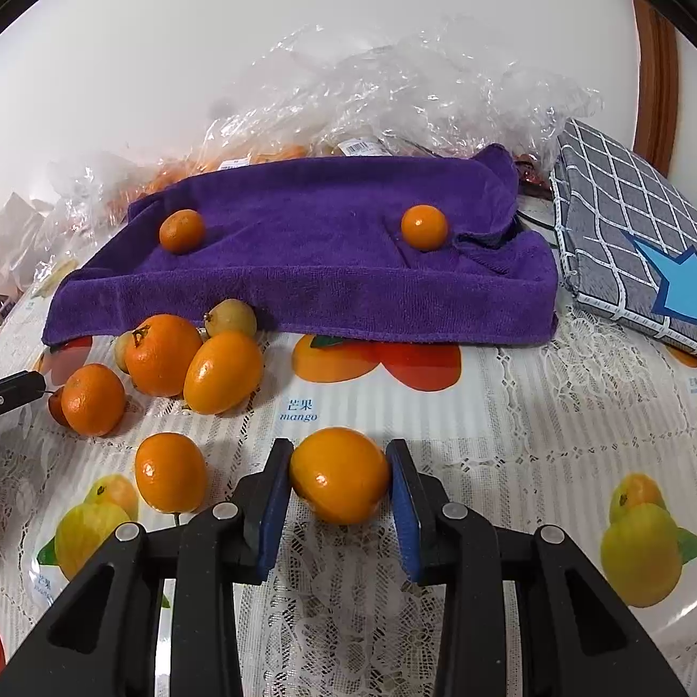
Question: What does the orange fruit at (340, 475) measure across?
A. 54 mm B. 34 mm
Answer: B

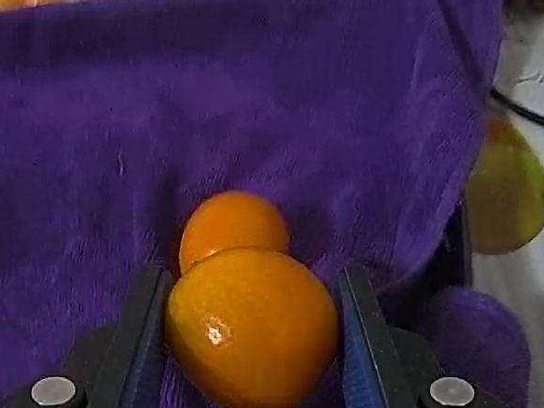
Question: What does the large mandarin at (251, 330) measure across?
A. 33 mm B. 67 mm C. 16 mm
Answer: A

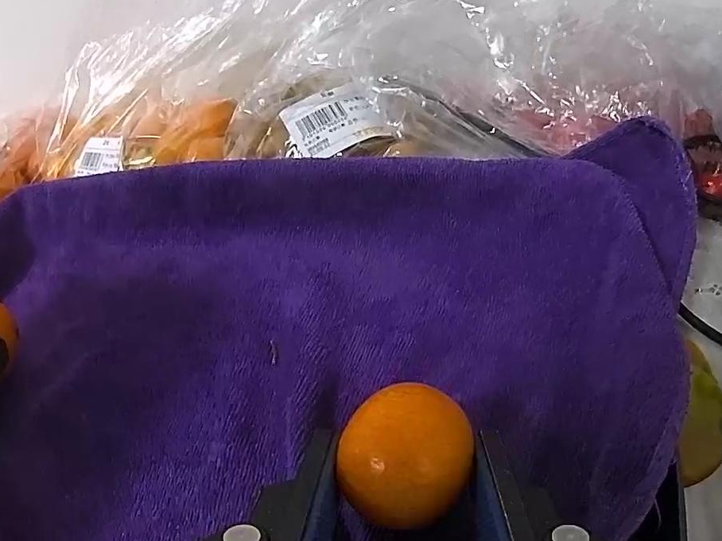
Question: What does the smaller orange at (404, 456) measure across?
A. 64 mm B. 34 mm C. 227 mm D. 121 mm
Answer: B

